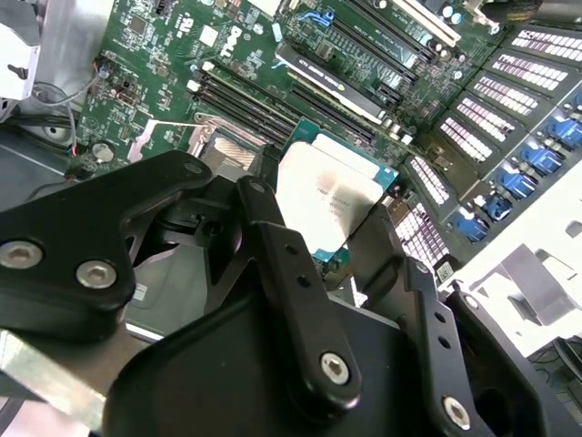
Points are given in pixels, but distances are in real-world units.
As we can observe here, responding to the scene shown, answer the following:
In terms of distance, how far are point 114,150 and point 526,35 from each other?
1.204 ft

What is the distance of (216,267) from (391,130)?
20.8 cm

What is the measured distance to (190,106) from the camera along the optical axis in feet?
1.07

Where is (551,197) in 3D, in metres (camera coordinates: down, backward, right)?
(-0.011, -0.202, 0.149)

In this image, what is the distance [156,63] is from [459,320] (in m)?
0.30

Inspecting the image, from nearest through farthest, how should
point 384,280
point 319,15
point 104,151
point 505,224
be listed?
point 384,280, point 505,224, point 319,15, point 104,151

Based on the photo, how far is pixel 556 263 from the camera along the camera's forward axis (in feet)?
1.40

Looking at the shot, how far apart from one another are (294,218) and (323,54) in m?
0.21

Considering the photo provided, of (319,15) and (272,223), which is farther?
(319,15)

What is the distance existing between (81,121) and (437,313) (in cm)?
35.5

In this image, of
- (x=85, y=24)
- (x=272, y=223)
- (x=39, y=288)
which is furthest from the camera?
(x=85, y=24)

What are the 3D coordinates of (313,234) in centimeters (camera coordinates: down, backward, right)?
(0.8, -15.5, 1.0)

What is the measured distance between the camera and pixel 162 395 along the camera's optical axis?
0.05 metres

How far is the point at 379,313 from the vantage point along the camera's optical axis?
114 millimetres

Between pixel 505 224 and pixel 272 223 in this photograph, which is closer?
pixel 272 223

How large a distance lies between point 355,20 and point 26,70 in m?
0.24

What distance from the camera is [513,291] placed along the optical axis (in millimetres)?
460

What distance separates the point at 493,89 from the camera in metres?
0.28

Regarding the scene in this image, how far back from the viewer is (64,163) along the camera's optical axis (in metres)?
0.36

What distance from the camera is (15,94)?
24.0cm

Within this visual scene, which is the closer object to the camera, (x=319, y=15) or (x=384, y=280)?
(x=384, y=280)

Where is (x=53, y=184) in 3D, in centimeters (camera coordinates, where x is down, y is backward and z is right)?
(-2.9, -32.5, -21.6)

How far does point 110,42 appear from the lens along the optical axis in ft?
0.98
